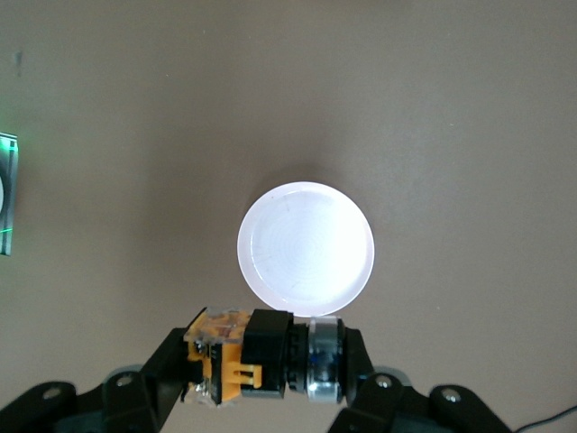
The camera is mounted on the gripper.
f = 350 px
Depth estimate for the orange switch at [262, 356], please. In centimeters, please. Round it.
13

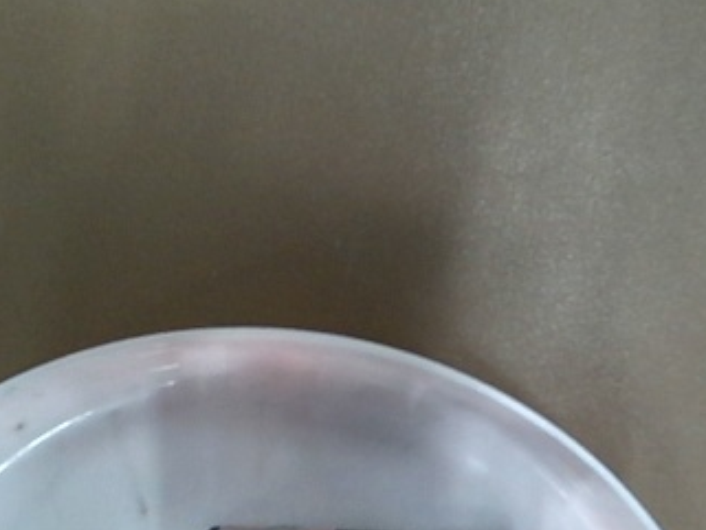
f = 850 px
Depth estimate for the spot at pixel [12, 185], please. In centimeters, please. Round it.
17

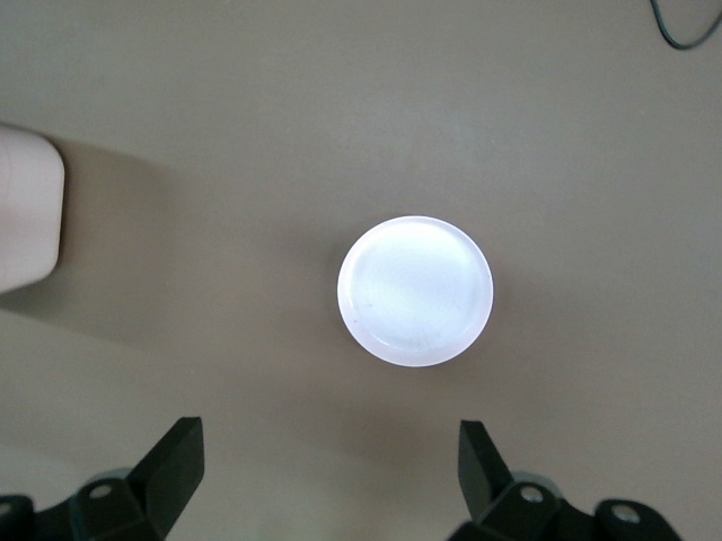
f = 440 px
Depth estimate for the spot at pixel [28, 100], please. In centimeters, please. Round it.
56

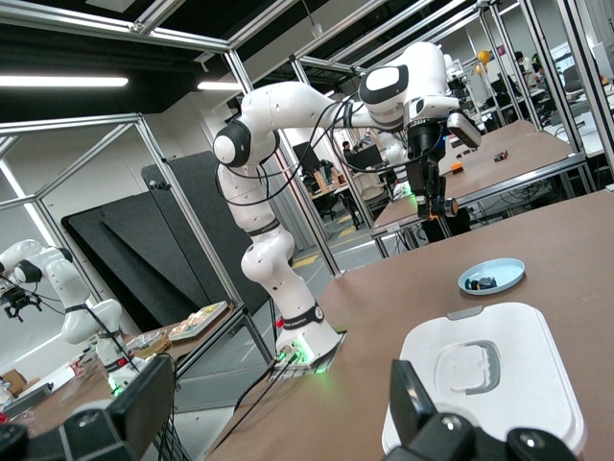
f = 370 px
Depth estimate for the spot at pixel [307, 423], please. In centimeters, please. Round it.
86

